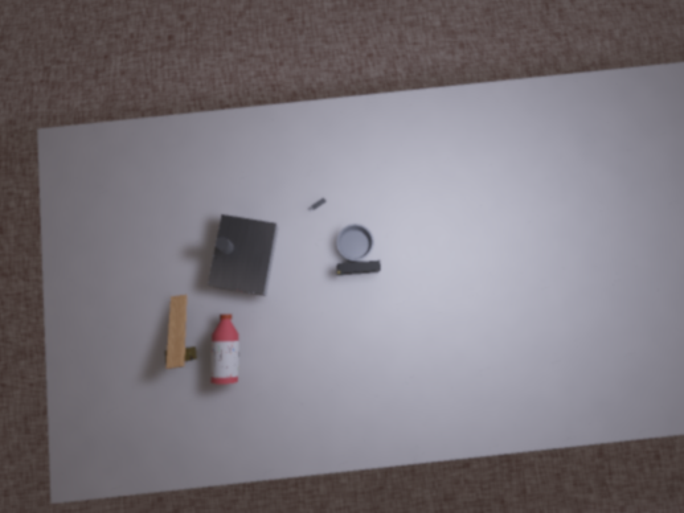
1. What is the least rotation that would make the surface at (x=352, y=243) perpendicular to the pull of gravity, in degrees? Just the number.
0
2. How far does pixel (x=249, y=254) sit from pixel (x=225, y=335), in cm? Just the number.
20.5
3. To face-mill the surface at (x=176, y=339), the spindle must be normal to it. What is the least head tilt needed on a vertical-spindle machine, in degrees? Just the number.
24
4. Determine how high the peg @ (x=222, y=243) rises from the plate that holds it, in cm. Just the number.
5.8
